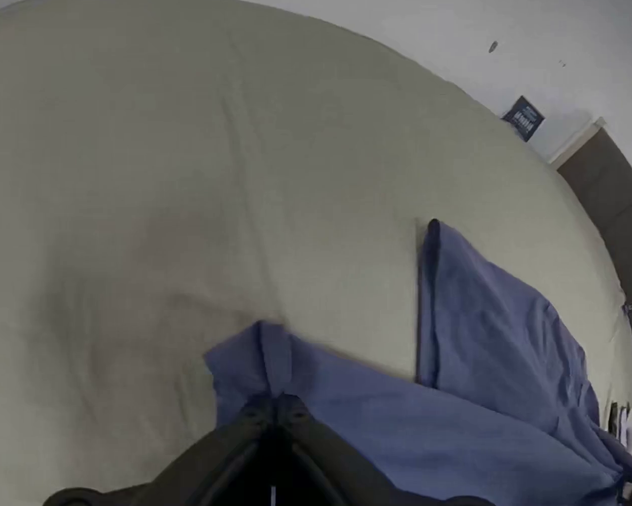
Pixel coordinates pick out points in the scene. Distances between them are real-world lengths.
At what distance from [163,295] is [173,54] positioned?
10.86 inches

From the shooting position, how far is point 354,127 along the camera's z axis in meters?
0.270

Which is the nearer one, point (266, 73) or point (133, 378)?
point (133, 378)

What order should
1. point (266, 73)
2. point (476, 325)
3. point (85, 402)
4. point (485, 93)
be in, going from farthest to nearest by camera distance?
point (485, 93)
point (266, 73)
point (476, 325)
point (85, 402)

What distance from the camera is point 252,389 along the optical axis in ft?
0.382

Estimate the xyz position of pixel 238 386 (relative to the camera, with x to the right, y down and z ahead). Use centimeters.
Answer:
(-3.4, 6.0, 11.6)

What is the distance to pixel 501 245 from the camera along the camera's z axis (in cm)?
28.9

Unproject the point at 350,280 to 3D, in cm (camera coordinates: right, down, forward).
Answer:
(2.1, 1.7, 17.1)

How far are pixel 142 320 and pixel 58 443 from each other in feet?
0.239

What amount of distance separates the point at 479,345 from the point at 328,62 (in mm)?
392

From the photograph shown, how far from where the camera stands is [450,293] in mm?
204

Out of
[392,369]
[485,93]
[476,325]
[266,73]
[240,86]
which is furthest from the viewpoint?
[485,93]

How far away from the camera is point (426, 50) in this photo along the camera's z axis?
66.8 cm

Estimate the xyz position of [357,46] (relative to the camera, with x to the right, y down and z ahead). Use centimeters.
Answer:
(10.0, -43.0, 49.8)

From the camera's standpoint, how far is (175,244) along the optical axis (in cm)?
13.7

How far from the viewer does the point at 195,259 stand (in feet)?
0.451

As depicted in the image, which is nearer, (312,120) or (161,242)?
(161,242)

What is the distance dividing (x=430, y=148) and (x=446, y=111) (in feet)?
0.712

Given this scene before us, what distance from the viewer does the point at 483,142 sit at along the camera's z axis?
0.468m

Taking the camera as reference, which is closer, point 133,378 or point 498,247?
point 133,378

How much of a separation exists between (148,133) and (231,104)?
3.09 inches

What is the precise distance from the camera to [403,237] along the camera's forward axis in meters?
0.214

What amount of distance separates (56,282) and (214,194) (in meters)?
0.103
